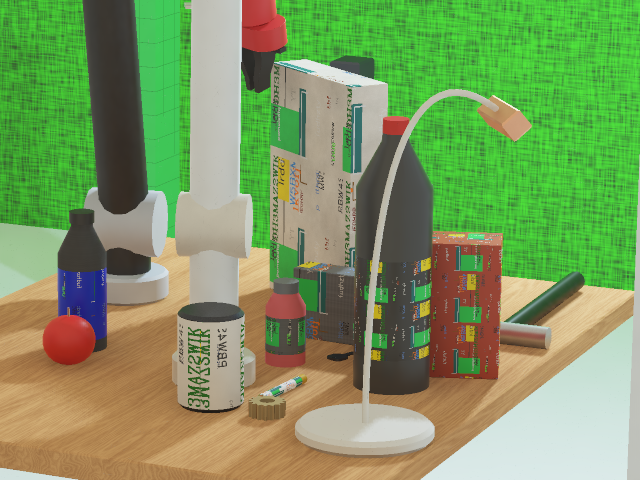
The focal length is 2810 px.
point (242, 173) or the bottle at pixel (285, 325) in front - the bottle at pixel (285, 325)
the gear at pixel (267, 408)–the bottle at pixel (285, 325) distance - 0.22 meters
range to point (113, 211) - 3.55 meters
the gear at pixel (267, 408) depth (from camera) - 3.09 meters
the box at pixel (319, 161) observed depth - 3.51 meters
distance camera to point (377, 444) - 2.96 meters
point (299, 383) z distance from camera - 3.21 meters
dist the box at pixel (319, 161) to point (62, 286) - 0.39 meters
